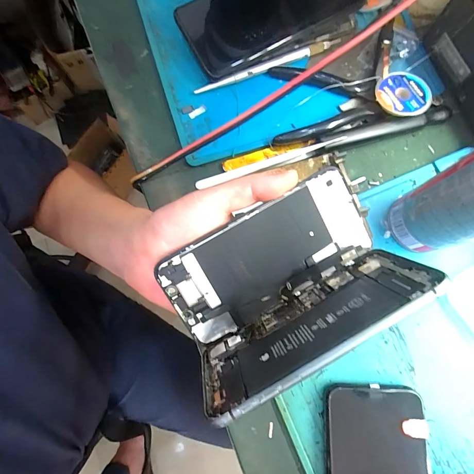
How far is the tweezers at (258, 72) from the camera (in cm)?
28.2
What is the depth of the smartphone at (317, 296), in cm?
19.3
